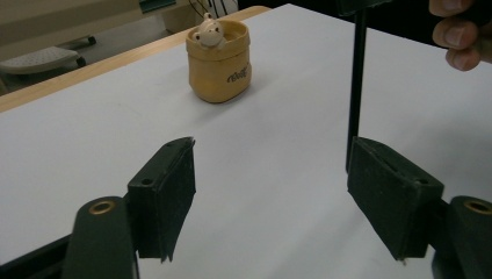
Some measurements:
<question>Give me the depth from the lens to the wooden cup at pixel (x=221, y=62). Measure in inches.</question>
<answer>11.5 in, roughly.</answer>
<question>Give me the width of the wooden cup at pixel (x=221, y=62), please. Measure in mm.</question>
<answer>Roughly 74 mm.</answer>
